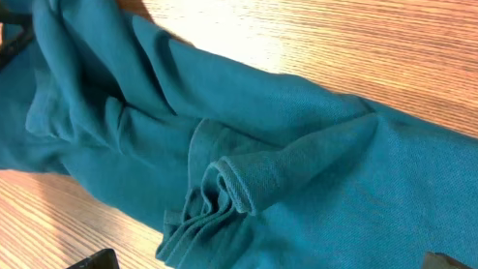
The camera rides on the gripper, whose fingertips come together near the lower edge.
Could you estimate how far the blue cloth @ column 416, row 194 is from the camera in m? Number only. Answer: 0.202
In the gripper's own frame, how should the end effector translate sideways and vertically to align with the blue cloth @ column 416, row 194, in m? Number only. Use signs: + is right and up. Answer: (0.090, -0.038)
